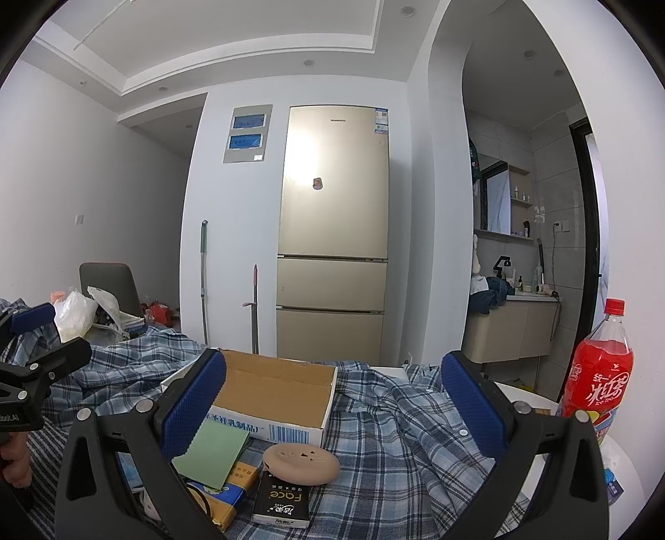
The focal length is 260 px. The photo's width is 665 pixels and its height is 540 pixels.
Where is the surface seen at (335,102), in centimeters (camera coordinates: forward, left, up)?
(161.2, -3.1, 132.4)

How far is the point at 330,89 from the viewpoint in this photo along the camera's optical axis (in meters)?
1.60

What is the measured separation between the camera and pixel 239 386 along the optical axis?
0.40 meters

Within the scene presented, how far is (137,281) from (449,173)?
3.41 meters

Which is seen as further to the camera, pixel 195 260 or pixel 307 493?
pixel 195 260

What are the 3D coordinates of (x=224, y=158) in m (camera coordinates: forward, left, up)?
(1.669, 0.810, 0.899)

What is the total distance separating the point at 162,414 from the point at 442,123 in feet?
5.33

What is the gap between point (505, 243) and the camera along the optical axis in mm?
1629

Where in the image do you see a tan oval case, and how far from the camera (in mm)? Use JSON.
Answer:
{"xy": [301, 459], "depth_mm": 215}

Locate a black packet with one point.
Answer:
(283, 503)

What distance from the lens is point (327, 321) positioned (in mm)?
1208

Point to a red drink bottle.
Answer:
(599, 374)

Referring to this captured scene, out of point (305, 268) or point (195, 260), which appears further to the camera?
point (195, 260)

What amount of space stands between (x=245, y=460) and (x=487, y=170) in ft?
7.28

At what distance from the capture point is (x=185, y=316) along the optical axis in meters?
1.77

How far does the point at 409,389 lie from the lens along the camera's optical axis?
359 mm

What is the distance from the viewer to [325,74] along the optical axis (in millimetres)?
1590

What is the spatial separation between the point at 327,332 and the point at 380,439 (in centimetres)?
93.1

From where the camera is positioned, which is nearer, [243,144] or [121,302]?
[121,302]

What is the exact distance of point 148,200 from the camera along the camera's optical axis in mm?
2576
